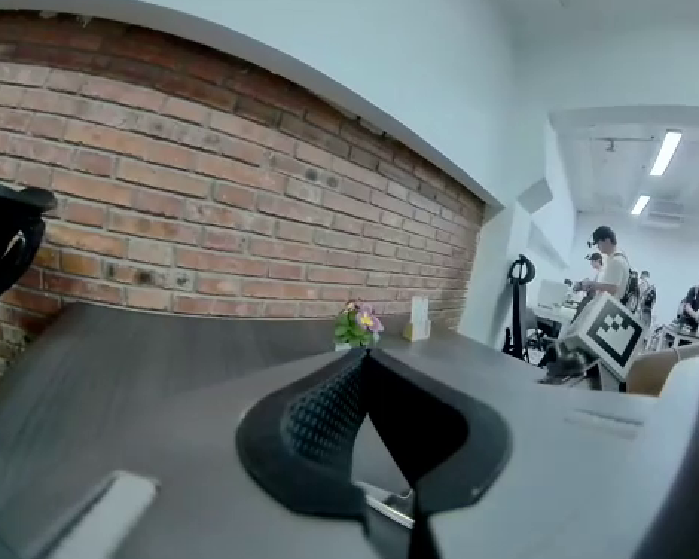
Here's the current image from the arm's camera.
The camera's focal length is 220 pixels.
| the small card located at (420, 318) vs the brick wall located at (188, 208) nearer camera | The brick wall. |
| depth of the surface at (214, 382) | 35 centimeters. |
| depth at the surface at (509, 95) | 94 centimeters. |
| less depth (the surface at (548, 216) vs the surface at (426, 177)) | The surface at (426, 177). |
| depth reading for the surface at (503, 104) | 91 centimeters. |
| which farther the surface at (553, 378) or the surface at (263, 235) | The surface at (263, 235). |
